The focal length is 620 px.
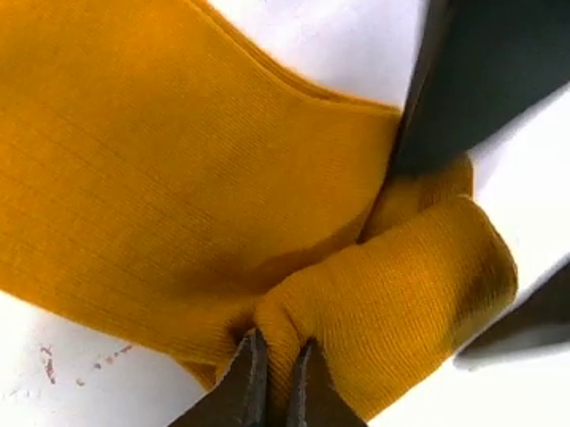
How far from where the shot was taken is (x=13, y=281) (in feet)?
0.460

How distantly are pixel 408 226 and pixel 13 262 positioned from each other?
9.3 cm

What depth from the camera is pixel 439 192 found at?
0.171 metres

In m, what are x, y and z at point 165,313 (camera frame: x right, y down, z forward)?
(-0.029, 0.024, 0.150)

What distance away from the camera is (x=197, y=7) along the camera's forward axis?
15.6cm

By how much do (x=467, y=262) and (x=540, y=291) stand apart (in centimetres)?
4.1

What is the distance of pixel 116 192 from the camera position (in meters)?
0.148

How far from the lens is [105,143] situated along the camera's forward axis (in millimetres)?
147

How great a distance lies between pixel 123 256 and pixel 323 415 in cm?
7.3

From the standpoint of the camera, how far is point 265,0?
0.167 m

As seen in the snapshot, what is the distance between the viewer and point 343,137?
165mm

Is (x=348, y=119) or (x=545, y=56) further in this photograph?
(x=348, y=119)

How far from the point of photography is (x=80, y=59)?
14.5 centimetres

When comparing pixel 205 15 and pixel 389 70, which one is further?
pixel 389 70

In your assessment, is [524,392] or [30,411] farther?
[524,392]

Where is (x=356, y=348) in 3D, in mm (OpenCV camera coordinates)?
(17, 31, 142)

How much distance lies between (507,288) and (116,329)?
0.315 feet

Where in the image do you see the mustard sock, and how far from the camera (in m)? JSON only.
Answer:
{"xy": [48, 132], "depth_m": 0.142}
